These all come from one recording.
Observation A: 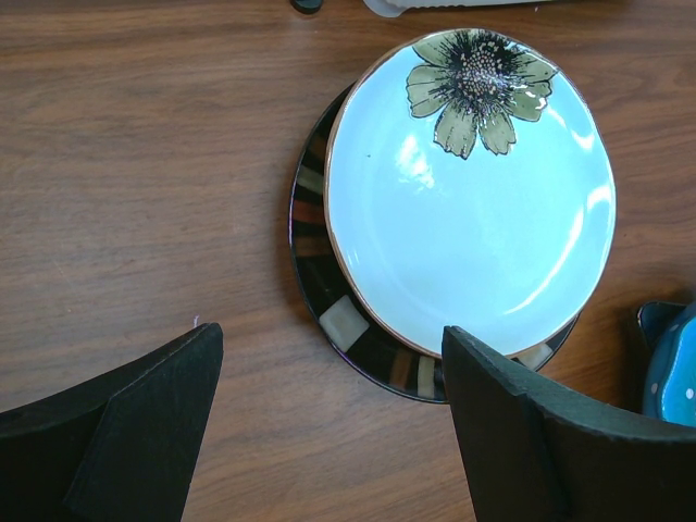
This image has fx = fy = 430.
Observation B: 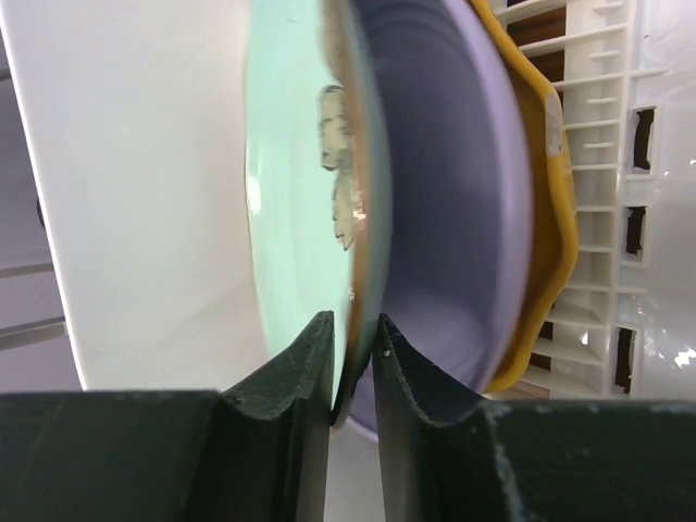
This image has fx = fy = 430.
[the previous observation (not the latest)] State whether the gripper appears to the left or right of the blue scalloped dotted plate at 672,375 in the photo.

Left

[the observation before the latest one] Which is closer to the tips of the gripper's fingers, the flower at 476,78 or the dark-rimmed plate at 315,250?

The dark-rimmed plate

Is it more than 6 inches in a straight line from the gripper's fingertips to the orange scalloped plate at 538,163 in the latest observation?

Nope

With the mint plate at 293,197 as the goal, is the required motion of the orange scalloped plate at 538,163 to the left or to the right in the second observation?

Left

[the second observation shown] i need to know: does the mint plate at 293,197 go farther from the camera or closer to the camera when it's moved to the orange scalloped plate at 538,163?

Closer

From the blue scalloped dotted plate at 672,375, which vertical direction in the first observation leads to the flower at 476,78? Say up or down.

Up

